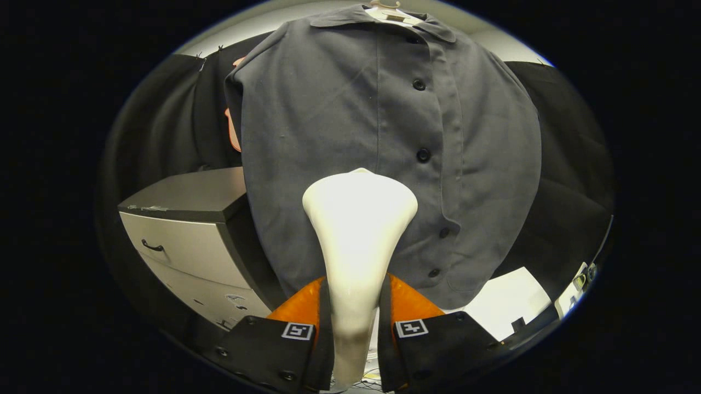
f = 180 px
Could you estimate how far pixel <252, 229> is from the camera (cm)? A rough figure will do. Around 23 cm.
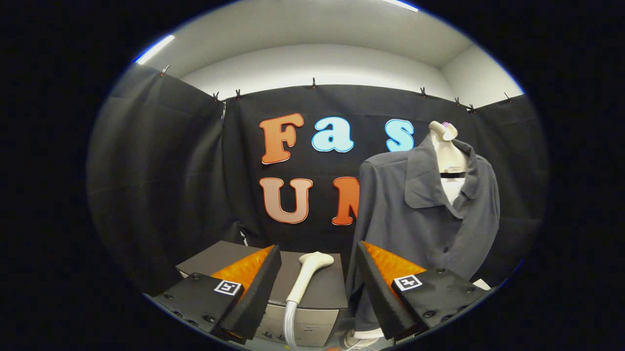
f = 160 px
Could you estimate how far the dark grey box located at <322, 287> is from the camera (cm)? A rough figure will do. Around 35 cm.
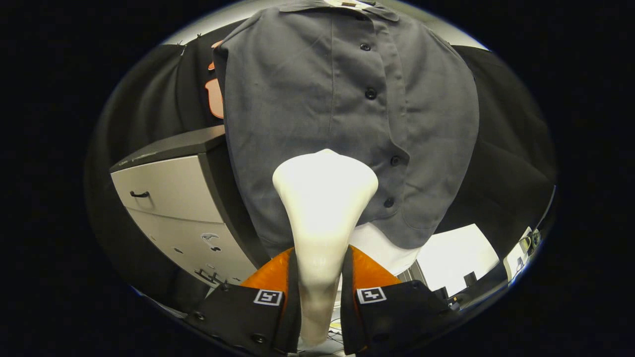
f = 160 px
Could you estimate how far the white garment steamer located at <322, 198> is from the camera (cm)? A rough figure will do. Around 14 cm.
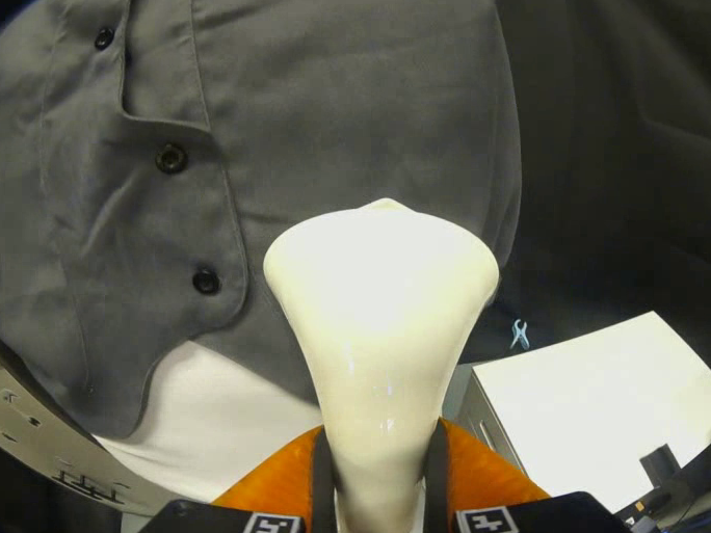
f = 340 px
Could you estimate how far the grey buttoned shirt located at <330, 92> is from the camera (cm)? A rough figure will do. Around 15 cm.
